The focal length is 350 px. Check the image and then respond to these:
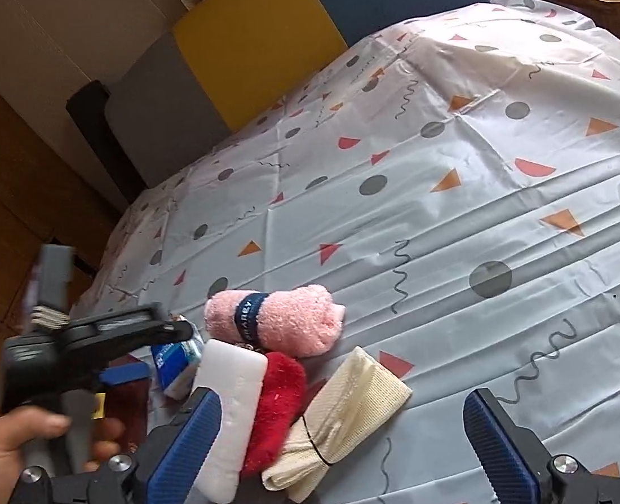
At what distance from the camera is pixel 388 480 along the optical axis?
6.46 inches

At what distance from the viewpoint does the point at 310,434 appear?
0.186 m

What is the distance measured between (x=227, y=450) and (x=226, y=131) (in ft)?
2.897

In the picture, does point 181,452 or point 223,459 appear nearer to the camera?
point 181,452

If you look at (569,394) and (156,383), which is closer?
(569,394)

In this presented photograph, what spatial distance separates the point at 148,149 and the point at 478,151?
98.2cm

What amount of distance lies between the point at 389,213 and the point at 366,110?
0.223m

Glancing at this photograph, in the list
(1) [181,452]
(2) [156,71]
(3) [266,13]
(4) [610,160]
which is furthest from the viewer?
(2) [156,71]

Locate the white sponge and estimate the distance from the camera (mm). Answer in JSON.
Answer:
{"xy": [231, 409], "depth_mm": 179}

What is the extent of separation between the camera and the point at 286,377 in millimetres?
214

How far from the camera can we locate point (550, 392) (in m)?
0.144

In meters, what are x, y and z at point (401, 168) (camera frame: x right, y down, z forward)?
(0.092, -0.088, 0.342)

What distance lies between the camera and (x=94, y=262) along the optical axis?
125.9cm

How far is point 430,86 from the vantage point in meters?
0.390

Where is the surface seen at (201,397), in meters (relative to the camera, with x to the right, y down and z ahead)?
(-0.037, 0.047, 0.104)

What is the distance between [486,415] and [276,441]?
0.139m

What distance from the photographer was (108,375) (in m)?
0.271

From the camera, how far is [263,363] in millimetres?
192
